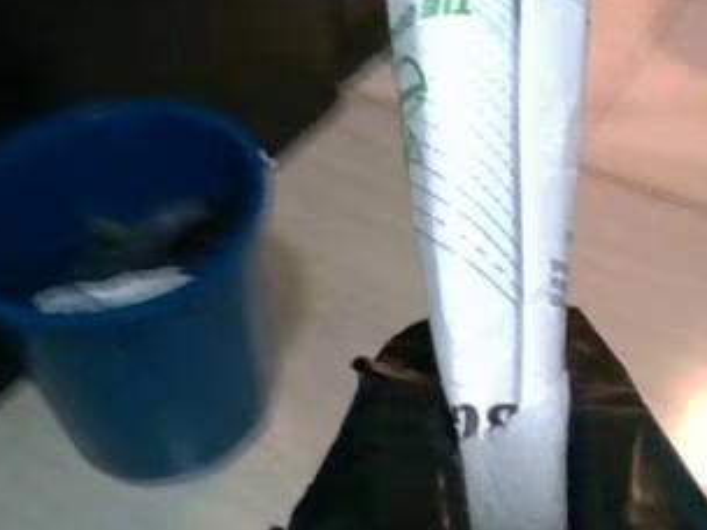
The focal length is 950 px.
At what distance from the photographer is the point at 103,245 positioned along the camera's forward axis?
97.5 centimetres

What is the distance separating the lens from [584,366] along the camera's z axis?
8.2 centimetres

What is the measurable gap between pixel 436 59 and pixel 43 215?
89.3 centimetres

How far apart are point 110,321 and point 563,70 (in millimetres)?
730

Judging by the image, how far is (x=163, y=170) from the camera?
989 mm

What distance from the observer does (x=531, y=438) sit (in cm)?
8.0

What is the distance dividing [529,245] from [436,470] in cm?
2.2

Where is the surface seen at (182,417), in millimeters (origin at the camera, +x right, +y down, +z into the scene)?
(-155, 140, 884)

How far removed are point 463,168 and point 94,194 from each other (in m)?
0.927

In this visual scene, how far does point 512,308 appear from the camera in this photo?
81 millimetres

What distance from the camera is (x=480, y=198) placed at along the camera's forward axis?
8.3cm

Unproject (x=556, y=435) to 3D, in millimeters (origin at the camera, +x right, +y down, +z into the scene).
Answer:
(17, 15, 81)

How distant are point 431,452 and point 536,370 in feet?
0.043

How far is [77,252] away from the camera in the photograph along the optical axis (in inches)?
38.37

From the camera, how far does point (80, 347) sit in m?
0.801

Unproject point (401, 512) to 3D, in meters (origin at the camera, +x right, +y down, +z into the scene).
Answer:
(0.004, 0.018, 0.070)

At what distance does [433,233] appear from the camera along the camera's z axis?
3.29 inches
